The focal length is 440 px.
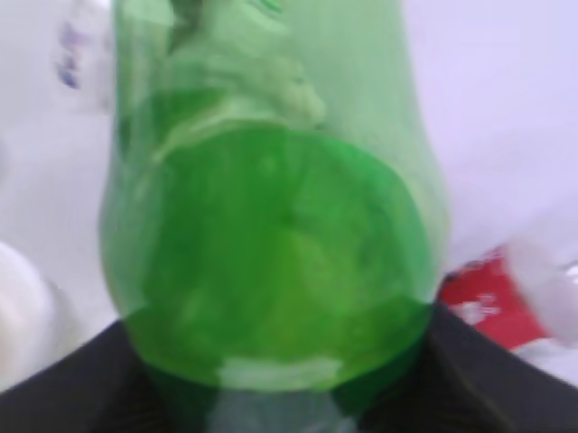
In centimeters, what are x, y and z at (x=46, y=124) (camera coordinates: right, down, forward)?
(-19.3, -6.0, 35.3)

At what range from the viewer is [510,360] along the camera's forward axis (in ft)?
0.242

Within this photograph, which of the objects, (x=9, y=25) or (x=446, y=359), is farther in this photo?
(x=9, y=25)

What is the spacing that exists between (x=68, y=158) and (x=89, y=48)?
10.9 centimetres

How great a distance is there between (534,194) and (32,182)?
36.1cm

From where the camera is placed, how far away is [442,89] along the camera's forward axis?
343 mm

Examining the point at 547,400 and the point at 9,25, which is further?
the point at 9,25

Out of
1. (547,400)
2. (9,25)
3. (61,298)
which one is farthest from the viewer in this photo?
(9,25)

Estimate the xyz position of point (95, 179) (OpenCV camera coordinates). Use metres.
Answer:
(-0.152, -0.016, 0.346)

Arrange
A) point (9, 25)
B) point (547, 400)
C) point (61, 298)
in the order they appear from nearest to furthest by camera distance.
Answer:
point (547, 400) < point (61, 298) < point (9, 25)

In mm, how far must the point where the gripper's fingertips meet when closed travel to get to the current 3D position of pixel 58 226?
250

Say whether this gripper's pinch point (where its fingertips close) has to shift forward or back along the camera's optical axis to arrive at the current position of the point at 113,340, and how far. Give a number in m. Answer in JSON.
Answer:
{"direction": "back", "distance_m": 0.041}

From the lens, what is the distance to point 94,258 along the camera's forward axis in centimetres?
31.1

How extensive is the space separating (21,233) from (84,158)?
0.260ft

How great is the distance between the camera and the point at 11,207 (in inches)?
11.95

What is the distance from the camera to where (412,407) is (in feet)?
0.262

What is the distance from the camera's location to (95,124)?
37.5 cm

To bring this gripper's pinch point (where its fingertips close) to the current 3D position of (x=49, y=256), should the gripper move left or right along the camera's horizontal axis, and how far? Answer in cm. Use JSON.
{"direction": "left", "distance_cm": 16.0}

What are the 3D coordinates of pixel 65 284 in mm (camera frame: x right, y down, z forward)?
(-147, 55, 292)

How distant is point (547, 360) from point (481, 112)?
0.650 ft

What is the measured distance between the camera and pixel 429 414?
0.070 m

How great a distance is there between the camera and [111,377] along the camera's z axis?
2.69 inches

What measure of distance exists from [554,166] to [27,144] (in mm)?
383

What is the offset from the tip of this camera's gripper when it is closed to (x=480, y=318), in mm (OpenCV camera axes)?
(87, 29, 82)

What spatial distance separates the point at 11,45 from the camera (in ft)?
1.240

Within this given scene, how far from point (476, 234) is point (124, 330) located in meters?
0.319

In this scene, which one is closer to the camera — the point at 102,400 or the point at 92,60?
the point at 102,400
